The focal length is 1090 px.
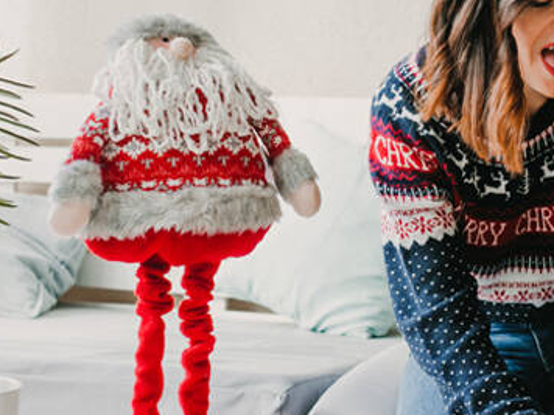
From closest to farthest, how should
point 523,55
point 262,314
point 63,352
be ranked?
point 523,55 < point 63,352 < point 262,314

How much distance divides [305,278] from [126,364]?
444 mm

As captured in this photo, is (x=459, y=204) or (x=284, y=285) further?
(x=284, y=285)

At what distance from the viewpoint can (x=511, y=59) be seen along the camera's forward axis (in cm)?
113

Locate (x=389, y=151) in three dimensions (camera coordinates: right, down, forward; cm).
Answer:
(12, -6, 119)

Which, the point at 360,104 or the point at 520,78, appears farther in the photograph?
the point at 360,104

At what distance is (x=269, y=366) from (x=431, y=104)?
550 mm

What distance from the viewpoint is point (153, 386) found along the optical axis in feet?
3.00

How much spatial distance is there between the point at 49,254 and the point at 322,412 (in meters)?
0.90

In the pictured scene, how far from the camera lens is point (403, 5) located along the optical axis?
229 centimetres

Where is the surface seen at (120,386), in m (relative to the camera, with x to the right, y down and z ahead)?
(-0.22, 0.25, 1.58)

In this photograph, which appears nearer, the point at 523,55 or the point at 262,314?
the point at 523,55

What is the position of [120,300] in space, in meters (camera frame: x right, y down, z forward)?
(-0.35, 0.21, 2.50)

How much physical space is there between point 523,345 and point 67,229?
0.58 m

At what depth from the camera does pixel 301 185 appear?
971 mm

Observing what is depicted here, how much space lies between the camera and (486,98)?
3.77ft

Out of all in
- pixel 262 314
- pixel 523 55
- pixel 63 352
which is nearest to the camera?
pixel 523 55

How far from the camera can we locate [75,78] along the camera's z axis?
2.58 meters

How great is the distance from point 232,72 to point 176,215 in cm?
14

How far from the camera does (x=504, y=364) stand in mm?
1123

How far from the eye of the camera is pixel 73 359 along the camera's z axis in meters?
1.63

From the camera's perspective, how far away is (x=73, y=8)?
257cm

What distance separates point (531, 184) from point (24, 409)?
2.75 ft
